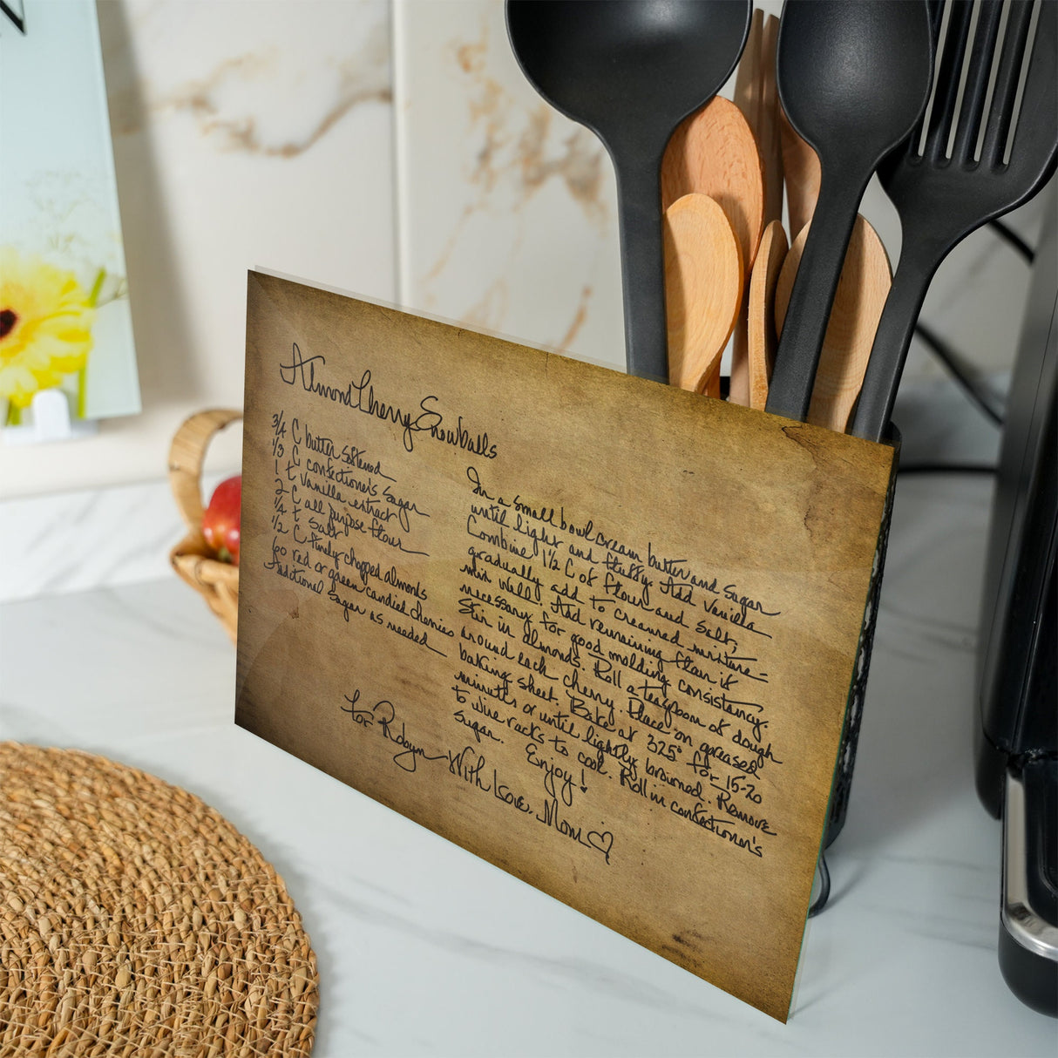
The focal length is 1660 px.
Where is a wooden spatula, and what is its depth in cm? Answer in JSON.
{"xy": [772, 167], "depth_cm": 74.8}
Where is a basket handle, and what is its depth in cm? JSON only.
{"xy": [193, 460], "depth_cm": 90.8}
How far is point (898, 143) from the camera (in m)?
0.690
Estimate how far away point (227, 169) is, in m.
0.930
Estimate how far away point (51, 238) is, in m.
0.885
